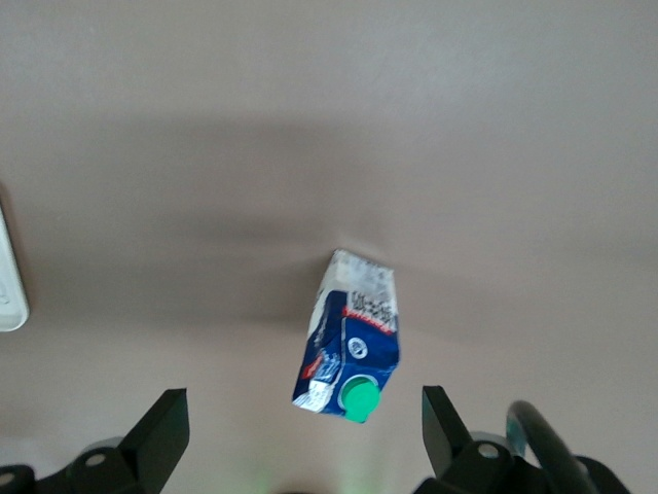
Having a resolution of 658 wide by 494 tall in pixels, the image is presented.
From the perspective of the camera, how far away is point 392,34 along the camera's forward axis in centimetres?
40.4

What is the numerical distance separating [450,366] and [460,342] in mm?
41

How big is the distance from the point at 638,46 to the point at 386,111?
257 millimetres

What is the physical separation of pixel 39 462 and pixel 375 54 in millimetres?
800

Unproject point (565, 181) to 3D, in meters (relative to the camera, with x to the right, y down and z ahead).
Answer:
(0.266, -0.076, 0.447)

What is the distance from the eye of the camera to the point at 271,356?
1.813ft

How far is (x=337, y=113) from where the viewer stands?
0.434 meters

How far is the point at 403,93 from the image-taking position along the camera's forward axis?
1.389ft

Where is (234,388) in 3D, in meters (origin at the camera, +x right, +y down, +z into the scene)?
(-0.140, 0.203, 0.576)

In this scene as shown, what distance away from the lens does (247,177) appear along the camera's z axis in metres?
0.464

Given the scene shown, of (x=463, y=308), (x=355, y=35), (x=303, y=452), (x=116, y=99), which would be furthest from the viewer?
(x=303, y=452)

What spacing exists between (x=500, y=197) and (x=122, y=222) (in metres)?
0.456

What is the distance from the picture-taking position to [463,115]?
0.428 metres

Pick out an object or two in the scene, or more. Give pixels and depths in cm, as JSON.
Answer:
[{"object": "tray", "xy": [9, 277], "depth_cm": 51.9}, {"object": "milk", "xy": [350, 340], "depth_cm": 32.8}]

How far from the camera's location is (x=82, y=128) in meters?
0.453

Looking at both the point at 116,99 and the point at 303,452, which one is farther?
the point at 303,452

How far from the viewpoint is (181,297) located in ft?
1.725

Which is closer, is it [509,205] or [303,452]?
[509,205]
